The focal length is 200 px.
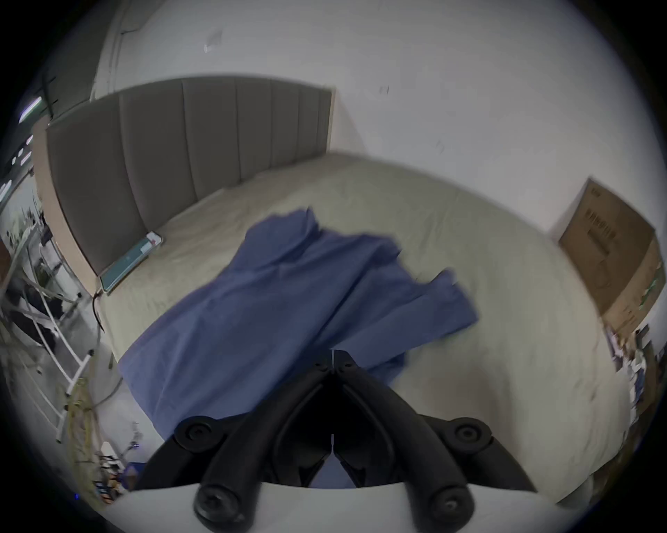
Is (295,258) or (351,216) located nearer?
(295,258)

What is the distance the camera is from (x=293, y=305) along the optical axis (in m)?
0.206

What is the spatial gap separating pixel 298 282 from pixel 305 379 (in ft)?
0.525

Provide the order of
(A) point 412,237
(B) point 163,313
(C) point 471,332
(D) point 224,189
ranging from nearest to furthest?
(B) point 163,313 < (C) point 471,332 < (A) point 412,237 < (D) point 224,189

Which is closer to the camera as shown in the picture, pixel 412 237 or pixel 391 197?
pixel 412 237

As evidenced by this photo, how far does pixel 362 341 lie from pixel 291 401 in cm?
12.9

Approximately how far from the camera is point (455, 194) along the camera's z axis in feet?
2.206

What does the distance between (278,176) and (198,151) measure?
24.7 centimetres

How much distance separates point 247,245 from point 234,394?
197 mm

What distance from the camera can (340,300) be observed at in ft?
0.710

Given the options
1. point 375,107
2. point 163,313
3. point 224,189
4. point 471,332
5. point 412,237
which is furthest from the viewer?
point 375,107

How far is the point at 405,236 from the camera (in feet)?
1.206

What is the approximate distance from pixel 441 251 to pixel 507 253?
0.262 m

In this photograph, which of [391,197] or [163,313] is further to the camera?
[391,197]

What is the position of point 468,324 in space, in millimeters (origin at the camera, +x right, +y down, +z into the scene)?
(184, 78, 223)

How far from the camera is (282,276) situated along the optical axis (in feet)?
0.768

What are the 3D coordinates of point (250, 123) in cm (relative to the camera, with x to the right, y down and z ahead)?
(-24.8, -42.6, 44.9)

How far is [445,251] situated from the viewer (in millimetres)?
352

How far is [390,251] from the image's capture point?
0.290m

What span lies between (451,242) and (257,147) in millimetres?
616

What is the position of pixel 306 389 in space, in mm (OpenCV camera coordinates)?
(-11, 50, 71)

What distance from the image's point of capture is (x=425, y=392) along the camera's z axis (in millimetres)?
163

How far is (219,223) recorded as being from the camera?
1.090ft
